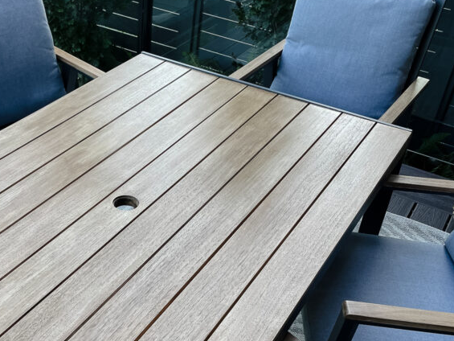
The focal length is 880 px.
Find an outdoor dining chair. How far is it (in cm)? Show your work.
Location: (353, 43)
Opposite edges: (231, 76), (439, 17)
Size in pixels = √((439 - 231)² + (76 - 17)²) = 216 px
Real size ≈ 77.0 cm
Depth = focal length × real size / size in pixels = 880 × 77.0 / 216 = 313.7 cm
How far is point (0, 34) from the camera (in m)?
2.95
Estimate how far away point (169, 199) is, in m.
2.40
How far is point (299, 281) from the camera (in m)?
2.18
